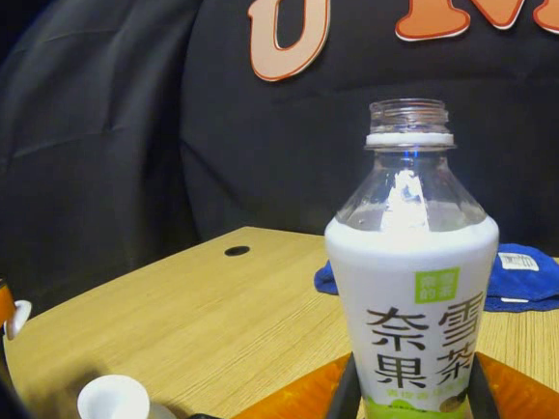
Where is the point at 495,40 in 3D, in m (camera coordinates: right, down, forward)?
(0.237, -0.257, 0.266)

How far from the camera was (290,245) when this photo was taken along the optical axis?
1.929 feet

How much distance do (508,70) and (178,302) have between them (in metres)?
0.567

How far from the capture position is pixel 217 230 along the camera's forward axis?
861mm

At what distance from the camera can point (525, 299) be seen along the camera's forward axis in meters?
0.223

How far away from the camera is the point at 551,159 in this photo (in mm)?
260

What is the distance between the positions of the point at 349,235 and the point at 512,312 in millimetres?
278

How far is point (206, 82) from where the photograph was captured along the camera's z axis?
2.481 feet

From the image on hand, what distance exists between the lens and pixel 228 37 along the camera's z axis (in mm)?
673

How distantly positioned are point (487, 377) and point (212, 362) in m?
0.260

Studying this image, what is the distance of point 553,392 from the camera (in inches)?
2.21

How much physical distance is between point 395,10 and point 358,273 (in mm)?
476

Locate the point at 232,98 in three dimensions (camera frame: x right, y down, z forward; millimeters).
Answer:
(-132, -284, 687)

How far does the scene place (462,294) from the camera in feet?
0.220

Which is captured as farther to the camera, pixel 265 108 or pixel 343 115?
pixel 265 108

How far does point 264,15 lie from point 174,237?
2.244 ft

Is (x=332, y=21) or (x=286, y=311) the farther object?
(x=332, y=21)

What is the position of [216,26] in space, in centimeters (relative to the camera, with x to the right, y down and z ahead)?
(-23.6, -54.4, 70.3)

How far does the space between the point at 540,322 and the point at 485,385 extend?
211 mm

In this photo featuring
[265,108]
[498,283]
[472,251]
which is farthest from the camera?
[265,108]

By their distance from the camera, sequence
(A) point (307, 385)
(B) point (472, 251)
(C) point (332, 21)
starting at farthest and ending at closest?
1. (C) point (332, 21)
2. (A) point (307, 385)
3. (B) point (472, 251)

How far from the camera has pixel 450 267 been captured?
6.5cm

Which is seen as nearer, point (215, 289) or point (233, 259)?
point (215, 289)
